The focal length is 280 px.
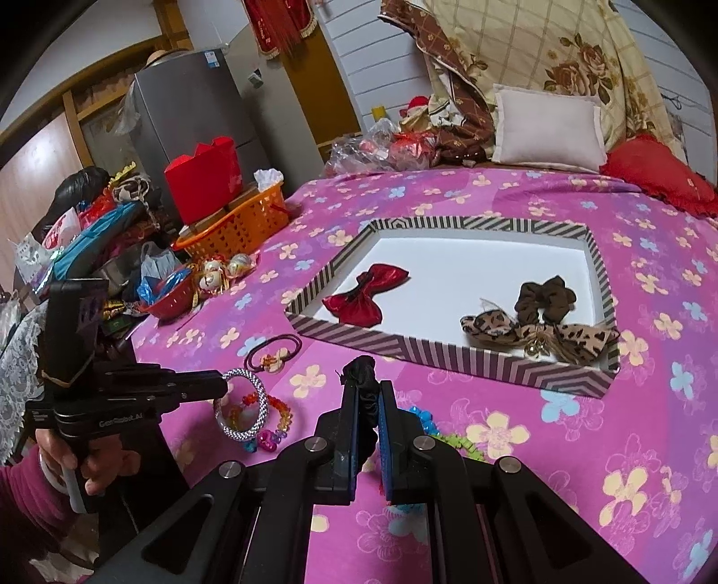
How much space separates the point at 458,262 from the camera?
1.096 feet

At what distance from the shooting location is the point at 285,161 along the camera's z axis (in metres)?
1.585

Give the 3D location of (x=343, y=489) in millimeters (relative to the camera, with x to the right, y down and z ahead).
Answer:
(-5, 44, 62)

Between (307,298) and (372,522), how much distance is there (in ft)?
0.839

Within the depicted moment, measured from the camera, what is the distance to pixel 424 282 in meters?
0.325

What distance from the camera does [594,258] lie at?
0.735 feet

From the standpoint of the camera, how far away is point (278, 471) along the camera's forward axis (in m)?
0.062

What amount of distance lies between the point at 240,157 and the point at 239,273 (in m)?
1.106

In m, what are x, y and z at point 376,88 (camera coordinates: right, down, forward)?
(0.072, -1.091, 0.970)

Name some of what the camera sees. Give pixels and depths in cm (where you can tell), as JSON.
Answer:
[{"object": "brown scrunchie", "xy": [545, 299], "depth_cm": 20.9}, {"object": "striped tray", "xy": [449, 355], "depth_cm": 20.9}, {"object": "orange basket", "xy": [238, 223], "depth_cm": 58.6}, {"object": "leopard bow", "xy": [539, 335], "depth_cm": 19.8}, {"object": "silver-and-black braided bracelet", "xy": [256, 407]}, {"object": "flower charm", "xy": [273, 362], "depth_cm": 30.0}]

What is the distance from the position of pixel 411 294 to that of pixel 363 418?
0.225 m

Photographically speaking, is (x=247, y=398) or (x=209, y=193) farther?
(x=209, y=193)

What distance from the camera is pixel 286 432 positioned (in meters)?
0.232

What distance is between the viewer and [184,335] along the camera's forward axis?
1.458 ft

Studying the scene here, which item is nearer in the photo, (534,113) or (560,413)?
(560,413)

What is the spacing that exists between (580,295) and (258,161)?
5.194 feet

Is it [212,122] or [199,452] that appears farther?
[212,122]

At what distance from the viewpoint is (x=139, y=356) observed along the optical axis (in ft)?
1.513
